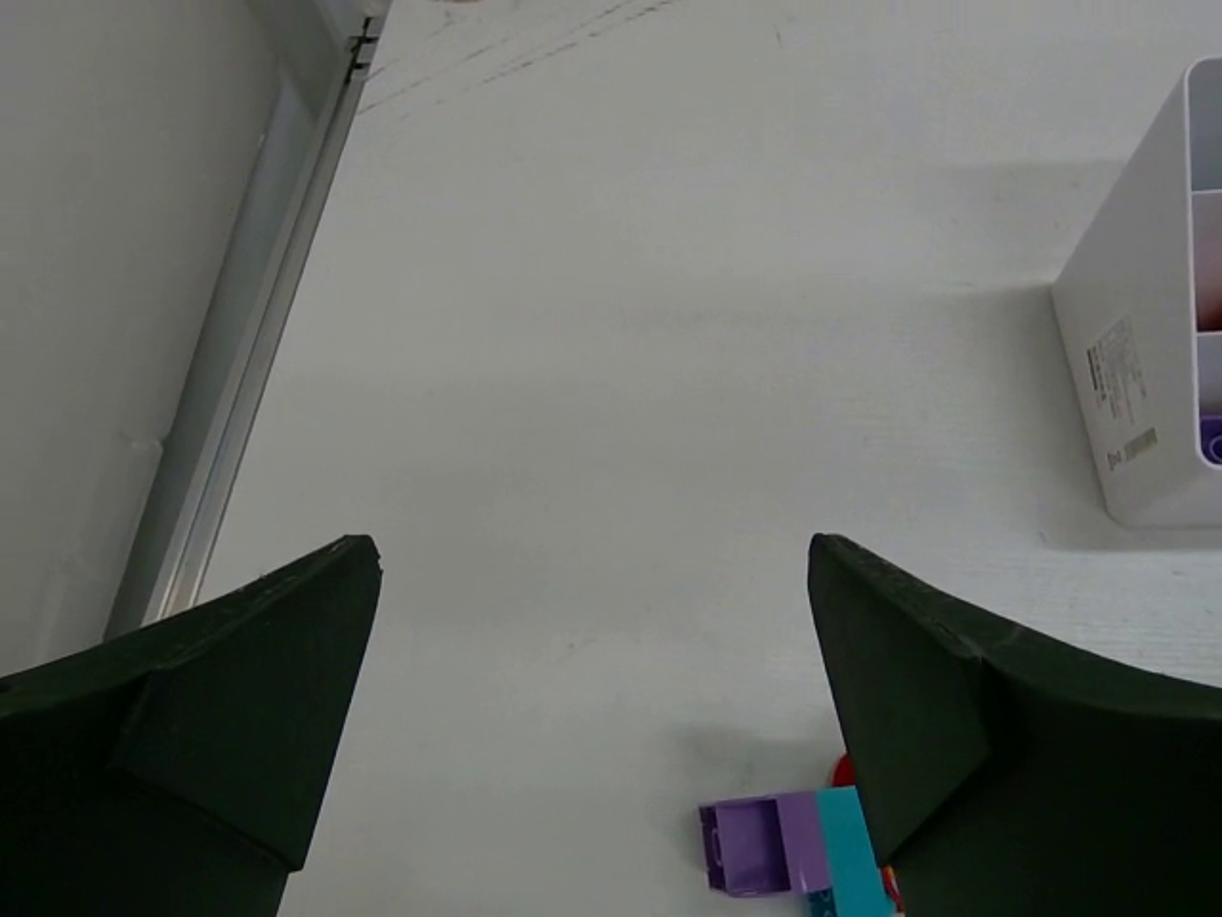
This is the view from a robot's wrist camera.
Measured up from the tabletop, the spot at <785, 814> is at 2.2 inches.
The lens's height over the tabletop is 13.9 inches.
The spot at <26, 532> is 0.8 inches above the tabletop.
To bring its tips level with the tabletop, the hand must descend 8.3 inches.
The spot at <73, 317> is 1.6 inches above the tabletop.
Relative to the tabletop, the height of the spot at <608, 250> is 0.0 inches.
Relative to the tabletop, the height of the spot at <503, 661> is 0.0 inches.
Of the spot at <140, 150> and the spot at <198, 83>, the spot at <198, 83> is lower.
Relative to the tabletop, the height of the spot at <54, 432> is 1.0 inches.
